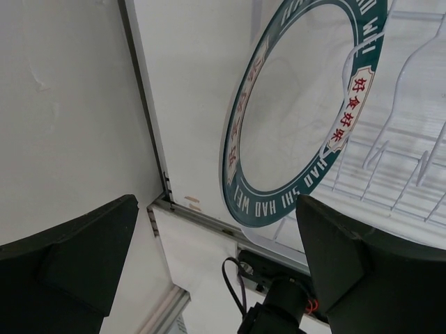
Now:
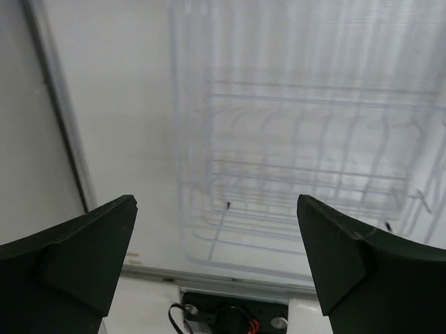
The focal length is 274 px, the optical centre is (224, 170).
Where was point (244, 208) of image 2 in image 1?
[329, 177]
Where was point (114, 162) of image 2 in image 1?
[179, 97]
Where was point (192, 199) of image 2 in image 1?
[264, 154]
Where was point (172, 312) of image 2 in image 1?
[226, 265]
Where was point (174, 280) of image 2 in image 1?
[233, 233]
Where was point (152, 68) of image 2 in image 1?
out of view
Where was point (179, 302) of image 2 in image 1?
[235, 257]
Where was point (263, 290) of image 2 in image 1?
hidden
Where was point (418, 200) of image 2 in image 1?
out of view
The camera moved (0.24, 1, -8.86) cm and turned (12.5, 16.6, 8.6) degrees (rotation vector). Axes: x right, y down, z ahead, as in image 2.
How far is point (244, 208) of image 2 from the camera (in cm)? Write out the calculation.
Same point in image 1: (329, 177)
Lens distortion: small
Corrected for the turn = (329, 177) rotated by (-12.5, -16.6, -8.6) degrees = (251, 226)
Parallax in y = 226 - 208 = 18 px
Pixels from centre = 226 - 170 = 56 px
Depth = (focal length * move down - pixels from centre * move ahead) / parallax = (274 * 1 - 56 * (-8.86)) / 18 = (274 - (-496.16)) / 18 = 770.16 / 18 = 42.8 cm
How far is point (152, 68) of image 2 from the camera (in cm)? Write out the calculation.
Same point in image 1: out of view, so can't triangulate
Depth ≈ 36.2 cm
